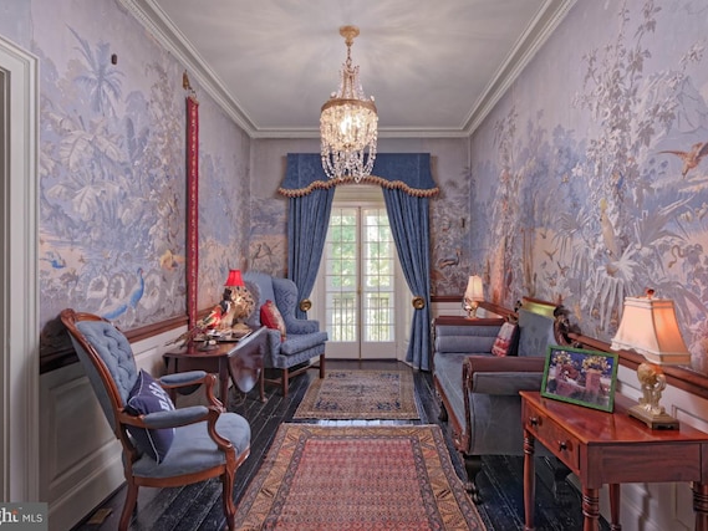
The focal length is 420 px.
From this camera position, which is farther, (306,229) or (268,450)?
(306,229)

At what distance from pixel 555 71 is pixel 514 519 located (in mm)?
3033

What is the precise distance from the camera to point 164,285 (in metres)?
3.41

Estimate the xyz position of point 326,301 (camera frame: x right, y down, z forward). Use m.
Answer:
(-0.40, 0.53, 6.17)

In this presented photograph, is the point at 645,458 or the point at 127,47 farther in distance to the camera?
the point at 127,47

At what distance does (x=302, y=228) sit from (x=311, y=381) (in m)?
2.07

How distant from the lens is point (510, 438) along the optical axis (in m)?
2.47

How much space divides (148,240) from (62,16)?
1.45 metres

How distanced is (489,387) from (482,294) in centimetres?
251

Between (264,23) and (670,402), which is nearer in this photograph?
(670,402)

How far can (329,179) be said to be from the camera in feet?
19.0

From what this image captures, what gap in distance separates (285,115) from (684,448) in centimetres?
498

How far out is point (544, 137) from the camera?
3.31 m

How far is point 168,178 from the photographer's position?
3472 millimetres

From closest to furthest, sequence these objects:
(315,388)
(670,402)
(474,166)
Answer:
(670,402)
(315,388)
(474,166)

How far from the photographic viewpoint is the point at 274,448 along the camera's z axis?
126 inches

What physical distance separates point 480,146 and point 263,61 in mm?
2843

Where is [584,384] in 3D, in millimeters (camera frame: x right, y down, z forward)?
(1073, 556, 1932)

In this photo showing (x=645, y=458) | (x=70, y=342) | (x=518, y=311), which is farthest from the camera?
(x=518, y=311)

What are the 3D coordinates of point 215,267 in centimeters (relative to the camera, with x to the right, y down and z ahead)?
(-151, 3, 461)

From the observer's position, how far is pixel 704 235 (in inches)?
67.0

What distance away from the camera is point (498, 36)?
3.37 metres

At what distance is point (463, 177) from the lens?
230 inches
